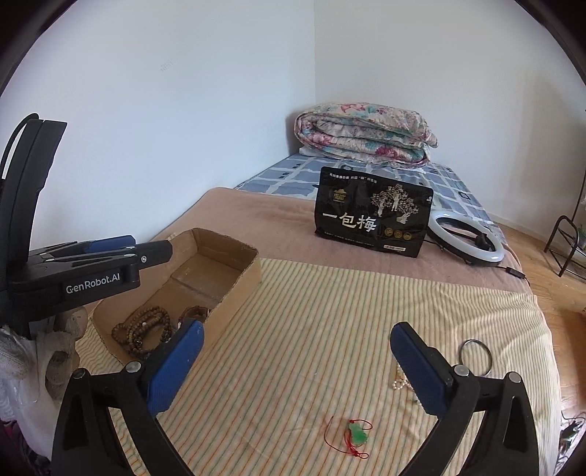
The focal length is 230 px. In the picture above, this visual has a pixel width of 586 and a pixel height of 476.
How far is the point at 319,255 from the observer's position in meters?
0.443

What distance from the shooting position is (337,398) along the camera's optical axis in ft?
0.740

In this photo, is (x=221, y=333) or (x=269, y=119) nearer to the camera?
(x=221, y=333)

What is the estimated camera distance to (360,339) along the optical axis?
0.290 metres

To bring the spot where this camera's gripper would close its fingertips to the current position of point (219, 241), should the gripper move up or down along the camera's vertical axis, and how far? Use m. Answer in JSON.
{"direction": "up", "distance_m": 0.061}

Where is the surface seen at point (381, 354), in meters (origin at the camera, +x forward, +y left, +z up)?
(0.268, -0.118, -0.135)

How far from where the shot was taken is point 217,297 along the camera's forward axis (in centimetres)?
34.4

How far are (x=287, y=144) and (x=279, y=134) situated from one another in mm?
114

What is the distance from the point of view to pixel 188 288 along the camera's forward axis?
1.174 ft

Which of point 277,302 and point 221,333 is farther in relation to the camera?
point 277,302

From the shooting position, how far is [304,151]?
1141 mm

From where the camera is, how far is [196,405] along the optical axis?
0.699 ft

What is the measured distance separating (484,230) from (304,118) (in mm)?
965

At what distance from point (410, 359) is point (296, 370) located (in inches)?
8.23

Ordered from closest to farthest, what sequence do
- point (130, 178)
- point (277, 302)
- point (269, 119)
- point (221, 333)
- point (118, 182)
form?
point (221, 333) → point (277, 302) → point (118, 182) → point (130, 178) → point (269, 119)

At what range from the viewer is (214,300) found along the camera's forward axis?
340 mm

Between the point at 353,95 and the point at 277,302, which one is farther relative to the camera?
the point at 353,95

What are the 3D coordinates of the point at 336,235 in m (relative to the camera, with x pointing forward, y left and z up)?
(0.477, -0.090, 0.042)

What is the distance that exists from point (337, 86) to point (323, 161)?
74.0 centimetres

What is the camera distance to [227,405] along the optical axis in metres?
0.219

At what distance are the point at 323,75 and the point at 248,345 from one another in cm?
168.9

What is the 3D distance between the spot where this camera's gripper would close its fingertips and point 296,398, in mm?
165

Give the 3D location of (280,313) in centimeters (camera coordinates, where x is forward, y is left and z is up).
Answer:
(33.1, 2.1, -8.9)

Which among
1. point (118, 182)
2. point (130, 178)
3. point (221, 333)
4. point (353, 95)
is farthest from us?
point (353, 95)

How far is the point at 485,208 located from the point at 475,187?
21.1cm

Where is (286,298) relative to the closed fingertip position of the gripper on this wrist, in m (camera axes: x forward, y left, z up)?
(0.228, 0.014, -0.033)

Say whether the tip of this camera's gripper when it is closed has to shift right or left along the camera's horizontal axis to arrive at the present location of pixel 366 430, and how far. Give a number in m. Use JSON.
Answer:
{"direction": "right", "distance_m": 0.080}
